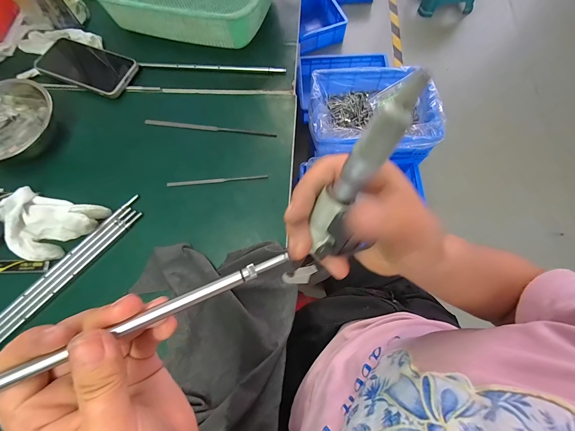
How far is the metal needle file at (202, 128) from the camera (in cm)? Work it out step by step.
Edge pixels: (144, 121), (276, 136)
True size ≈ 19.8 cm
Size in the image = √((276 - 144)² + (136 - 121)²) = 133 px
Focal length ≈ 280 px
Depth = focal length × true size / size in the image = 280 × 19.8 / 133 = 41.7 cm
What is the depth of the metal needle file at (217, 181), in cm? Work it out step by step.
Edge pixels: (166, 185), (268, 176)
True size ≈ 14.1 cm
Size in the image = √((268 - 166)² + (185 - 176)²) = 102 px
Depth = focal length × true size / size in the image = 280 × 14.1 / 102 = 38.7 cm
